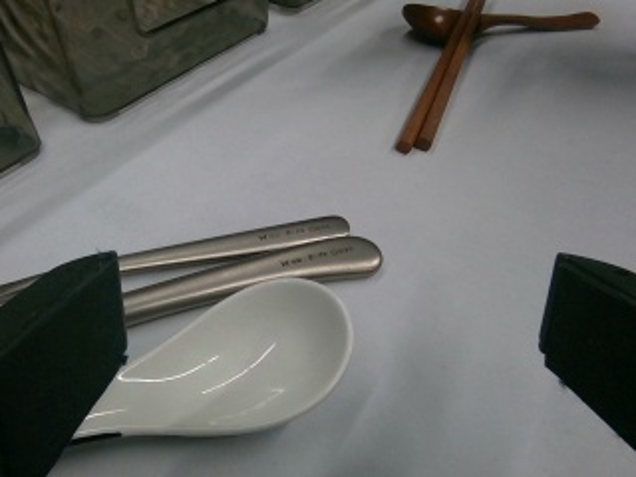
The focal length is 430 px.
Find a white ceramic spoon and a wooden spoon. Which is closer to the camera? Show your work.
White ceramic spoon: at (251, 364), depth: about 12.8 cm
Wooden spoon: at (432, 20), depth: about 29.1 cm
Depths: 12.8 < 29.1
Closer: white ceramic spoon
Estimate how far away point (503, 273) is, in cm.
17.3
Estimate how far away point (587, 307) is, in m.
0.07
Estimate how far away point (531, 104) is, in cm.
26.2
